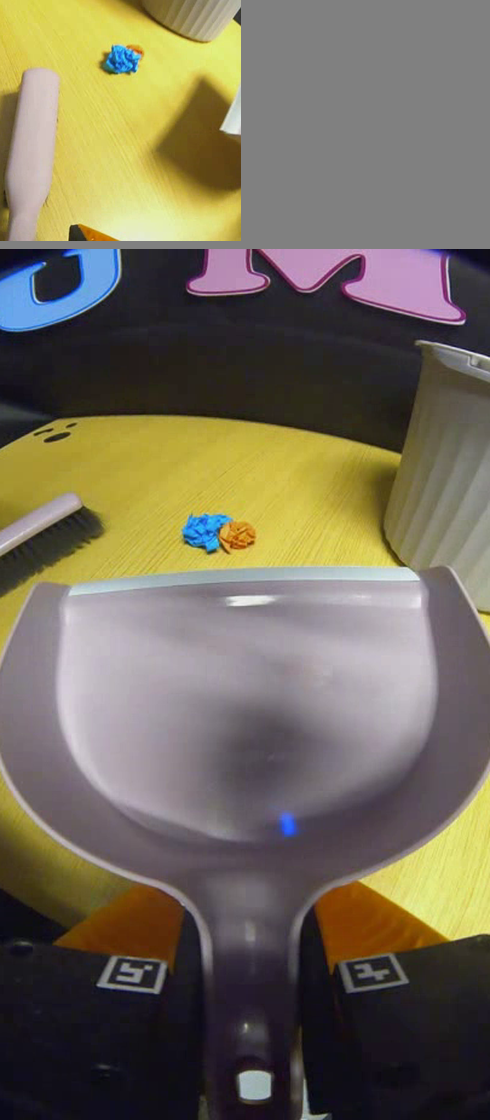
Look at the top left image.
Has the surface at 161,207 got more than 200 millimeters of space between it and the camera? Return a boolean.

True

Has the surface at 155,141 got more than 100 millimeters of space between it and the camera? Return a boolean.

True

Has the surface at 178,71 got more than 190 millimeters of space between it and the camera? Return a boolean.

True

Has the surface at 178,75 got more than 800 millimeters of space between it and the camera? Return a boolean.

False

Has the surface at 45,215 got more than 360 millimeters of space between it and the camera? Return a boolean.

False

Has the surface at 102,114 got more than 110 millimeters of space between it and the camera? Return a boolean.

True

